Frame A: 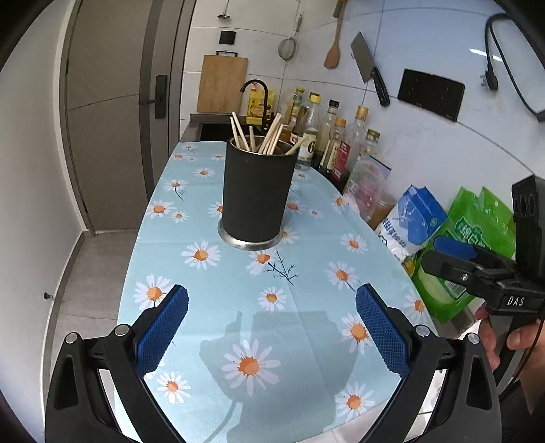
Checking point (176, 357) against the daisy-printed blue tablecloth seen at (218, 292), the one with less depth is point (176, 357).
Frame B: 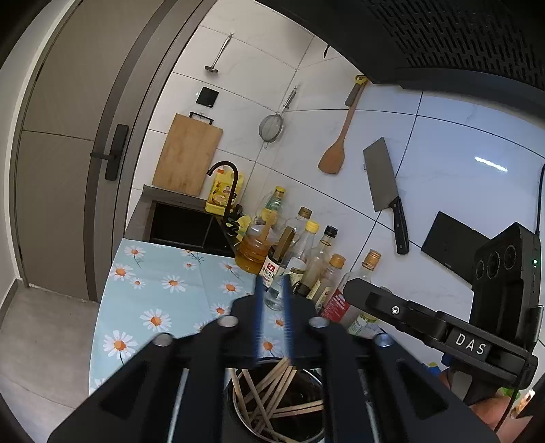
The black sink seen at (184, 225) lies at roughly 98.4 centimeters from the camera.
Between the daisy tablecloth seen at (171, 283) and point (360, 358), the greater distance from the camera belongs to the daisy tablecloth seen at (171, 283).
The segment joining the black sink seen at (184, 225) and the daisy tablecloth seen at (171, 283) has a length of 58.5 centimeters.
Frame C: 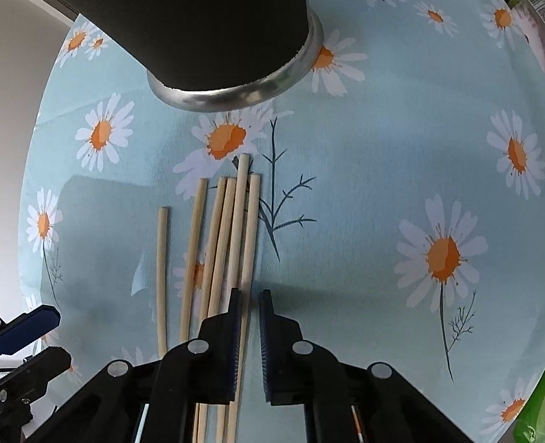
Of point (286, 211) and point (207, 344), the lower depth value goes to point (207, 344).
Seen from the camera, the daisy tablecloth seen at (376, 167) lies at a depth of 12.1 centimeters.
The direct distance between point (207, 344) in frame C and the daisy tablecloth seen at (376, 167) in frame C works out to 11.0 centimeters.
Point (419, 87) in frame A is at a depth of 29.9 centimeters.
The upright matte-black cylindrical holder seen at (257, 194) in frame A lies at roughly 29.2 centimeters from the camera.
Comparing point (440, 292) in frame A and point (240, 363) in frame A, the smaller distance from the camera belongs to point (240, 363) in frame A.
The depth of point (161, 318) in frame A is 7.6 centimeters.
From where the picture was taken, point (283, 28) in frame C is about 9.6 centimeters away.
